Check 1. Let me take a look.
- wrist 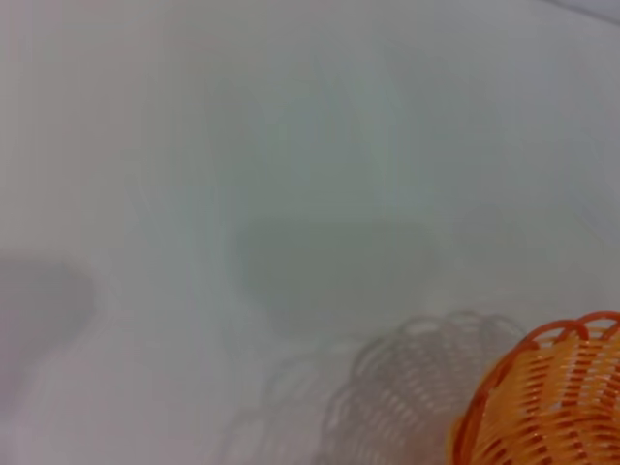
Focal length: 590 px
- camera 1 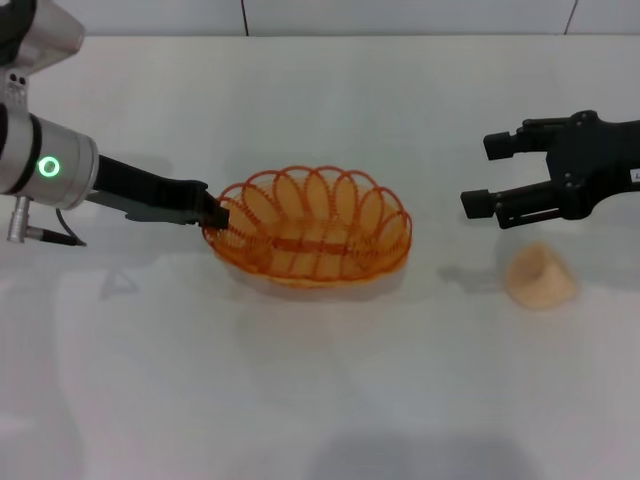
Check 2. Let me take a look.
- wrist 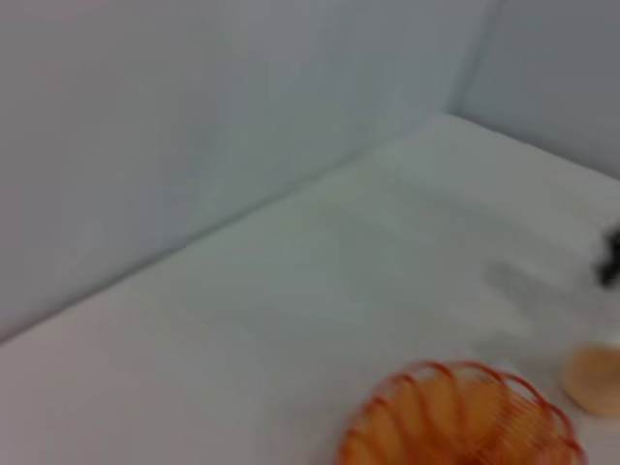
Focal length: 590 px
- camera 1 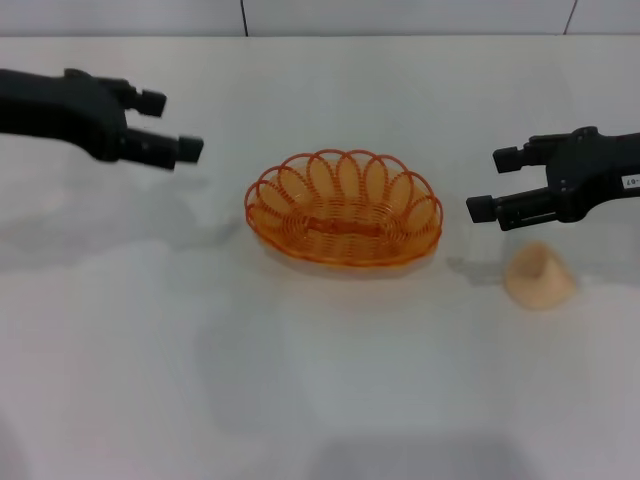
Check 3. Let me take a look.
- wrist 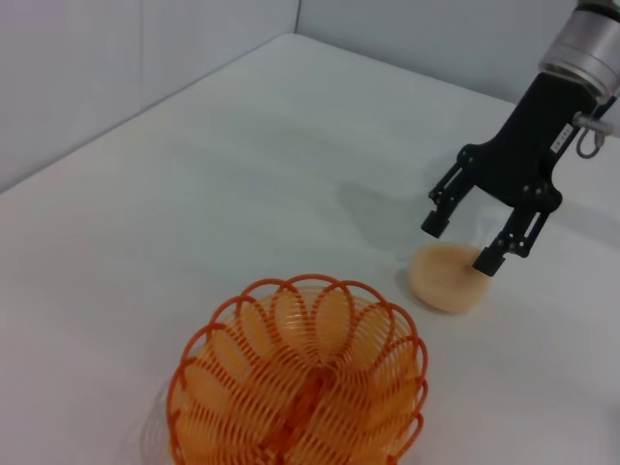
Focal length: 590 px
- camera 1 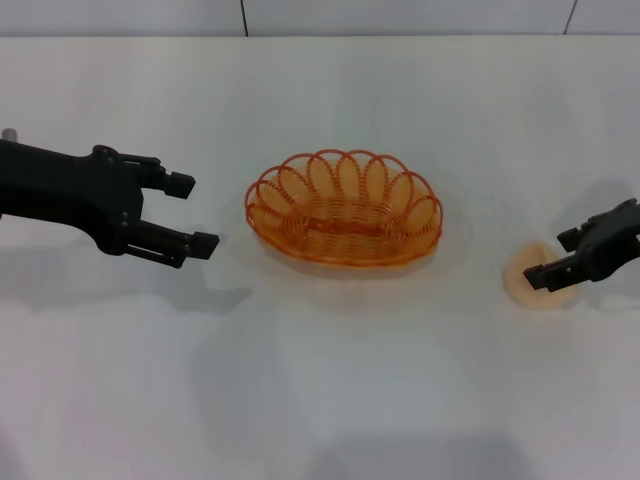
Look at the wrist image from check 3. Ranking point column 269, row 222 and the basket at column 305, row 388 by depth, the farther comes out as point column 269, row 222.
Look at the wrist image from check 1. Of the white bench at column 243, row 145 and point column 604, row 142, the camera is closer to the white bench at column 243, row 145.
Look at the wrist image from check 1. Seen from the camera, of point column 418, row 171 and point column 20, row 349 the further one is point column 418, row 171.
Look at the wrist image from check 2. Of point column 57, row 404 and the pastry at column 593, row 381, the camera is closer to point column 57, row 404.
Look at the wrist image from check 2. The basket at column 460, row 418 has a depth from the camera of 42 centimetres.
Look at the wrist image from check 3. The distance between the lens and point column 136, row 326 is 40 centimetres.
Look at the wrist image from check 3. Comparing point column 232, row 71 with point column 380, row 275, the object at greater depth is point column 232, row 71.
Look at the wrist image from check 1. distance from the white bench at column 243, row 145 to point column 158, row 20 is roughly 7 centimetres
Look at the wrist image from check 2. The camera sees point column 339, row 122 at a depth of 67 centimetres.
